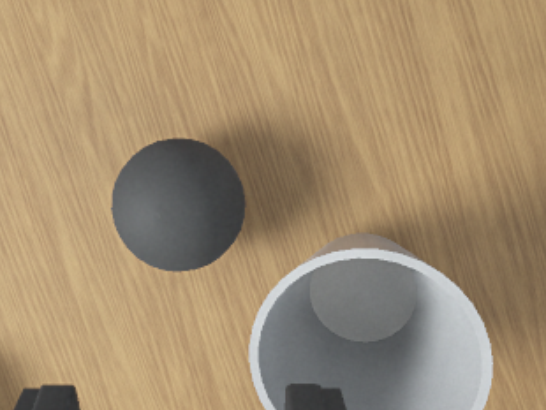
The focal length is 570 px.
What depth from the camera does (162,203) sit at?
0.213m

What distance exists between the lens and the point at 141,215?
8.45 inches

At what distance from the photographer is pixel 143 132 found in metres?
0.268

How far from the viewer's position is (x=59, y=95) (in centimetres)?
27.0

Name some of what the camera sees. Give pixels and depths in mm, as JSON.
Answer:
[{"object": "ball", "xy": [178, 205], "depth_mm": 213}, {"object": "cup", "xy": [376, 349], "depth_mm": 257}]

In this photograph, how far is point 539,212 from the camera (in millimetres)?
250

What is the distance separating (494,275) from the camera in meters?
0.256
